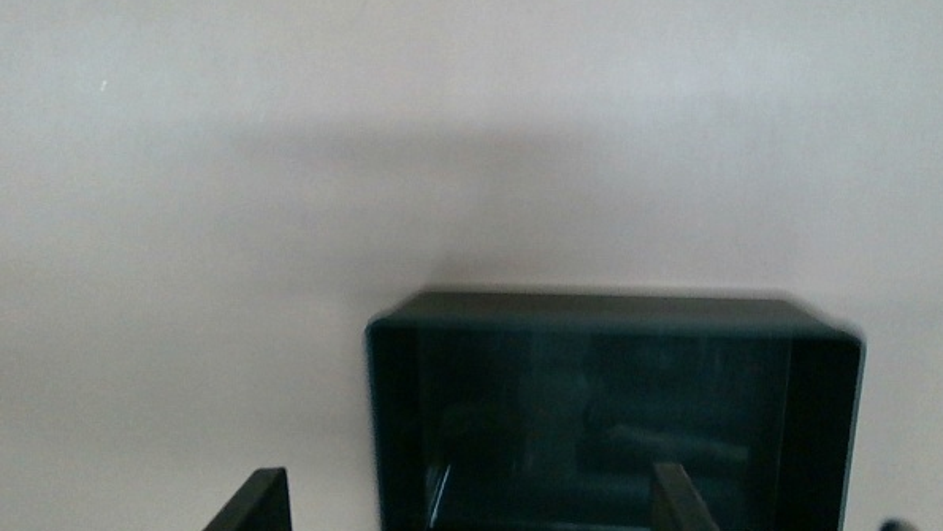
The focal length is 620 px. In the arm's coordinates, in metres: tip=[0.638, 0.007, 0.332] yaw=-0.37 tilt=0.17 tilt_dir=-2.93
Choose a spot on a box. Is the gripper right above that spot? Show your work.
Box: pixel (530, 408)
Where the gripper would land: (552, 240)
Offset right in the image ≈ -0.016 m
Offset up in the image ≈ -0.137 m
Image right, in the arm's axes = (cos(yaw), sin(yaw)) = (cos(-0.37), sin(-0.37)) = (0.932, -0.362)
Image up, in the arm's axes = (-sin(yaw), cos(yaw)) = (0.362, 0.932)
Move = offset right × image right + offset up × image up = -0.016 × (0.932, -0.362) + (-0.137) × (0.362, 0.932) = (-0.065, -0.122) m
Goal = tip + move = (0.638, 0.007) + (-0.065, -0.122) = (0.573, -0.115) m
Length of the move = √((-0.065)² + (-0.122)²) = 0.138 m
Lined up (within 0.02 m)? 0.138 ≥ 0.02, so no
